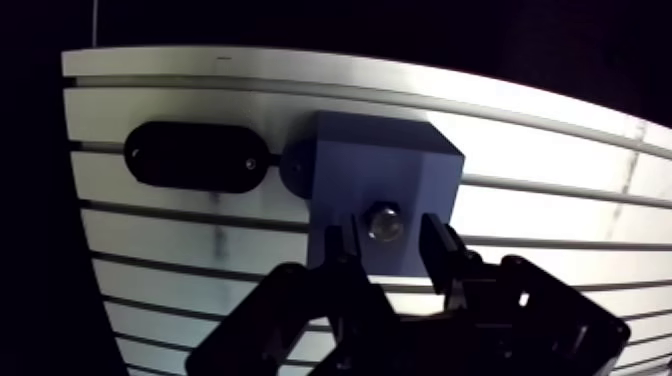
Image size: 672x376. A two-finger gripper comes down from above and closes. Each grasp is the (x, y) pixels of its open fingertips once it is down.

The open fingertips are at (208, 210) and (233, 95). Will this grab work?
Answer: Yes

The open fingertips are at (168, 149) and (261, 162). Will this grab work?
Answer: No

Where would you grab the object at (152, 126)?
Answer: [[193, 95], [207, 207]]

